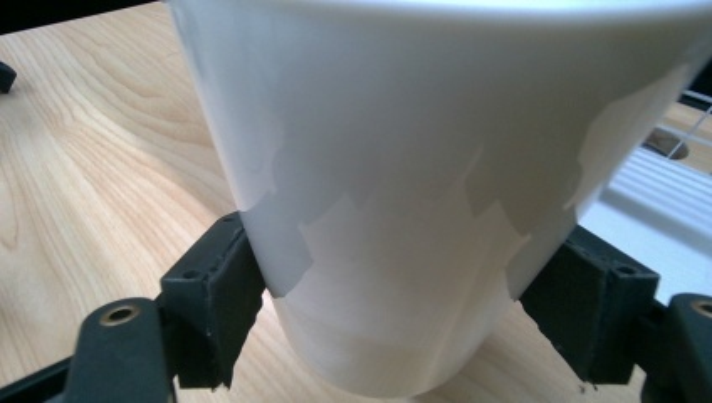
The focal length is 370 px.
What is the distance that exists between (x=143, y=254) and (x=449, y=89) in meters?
0.21

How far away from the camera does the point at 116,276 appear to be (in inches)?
7.55

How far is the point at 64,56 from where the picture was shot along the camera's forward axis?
0.35 metres

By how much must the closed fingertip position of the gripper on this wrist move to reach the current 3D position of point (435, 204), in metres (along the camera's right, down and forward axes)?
(0.001, -0.008, -0.068)

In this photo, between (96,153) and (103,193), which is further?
(96,153)

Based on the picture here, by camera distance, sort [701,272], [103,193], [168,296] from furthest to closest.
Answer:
[103,193] > [701,272] > [168,296]

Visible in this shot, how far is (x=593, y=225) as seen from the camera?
0.688 feet

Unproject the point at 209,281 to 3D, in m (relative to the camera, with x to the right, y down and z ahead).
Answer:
(-0.025, 0.014, 0.063)

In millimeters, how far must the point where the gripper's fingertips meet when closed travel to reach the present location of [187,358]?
64

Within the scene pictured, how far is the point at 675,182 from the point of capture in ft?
0.79

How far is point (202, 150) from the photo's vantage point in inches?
10.37

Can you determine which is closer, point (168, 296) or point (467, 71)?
point (467, 71)

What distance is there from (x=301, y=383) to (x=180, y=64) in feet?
1.05

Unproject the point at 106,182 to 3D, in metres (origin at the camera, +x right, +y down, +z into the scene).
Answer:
(-0.164, -0.013, 0.239)

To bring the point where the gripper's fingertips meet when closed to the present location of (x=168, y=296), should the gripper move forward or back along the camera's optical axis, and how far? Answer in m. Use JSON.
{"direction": "back", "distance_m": 0.050}

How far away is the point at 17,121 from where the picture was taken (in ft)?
0.92

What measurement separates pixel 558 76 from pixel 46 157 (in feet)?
1.06

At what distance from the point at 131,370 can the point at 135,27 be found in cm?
47.0

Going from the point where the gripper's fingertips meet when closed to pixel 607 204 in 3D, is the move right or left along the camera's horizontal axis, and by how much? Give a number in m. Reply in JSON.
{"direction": "right", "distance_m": 0.146}

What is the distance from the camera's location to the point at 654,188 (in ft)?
0.77

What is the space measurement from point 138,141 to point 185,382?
25.1cm

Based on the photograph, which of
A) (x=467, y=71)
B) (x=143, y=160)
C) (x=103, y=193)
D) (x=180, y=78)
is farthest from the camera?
(x=180, y=78)

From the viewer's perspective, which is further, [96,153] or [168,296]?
[96,153]

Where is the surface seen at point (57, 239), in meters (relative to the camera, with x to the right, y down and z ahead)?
(-0.169, 0.021, 0.206)

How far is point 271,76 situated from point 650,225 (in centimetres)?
25.5

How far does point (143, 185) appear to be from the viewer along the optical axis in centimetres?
23.8

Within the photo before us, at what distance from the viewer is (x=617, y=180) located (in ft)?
0.78
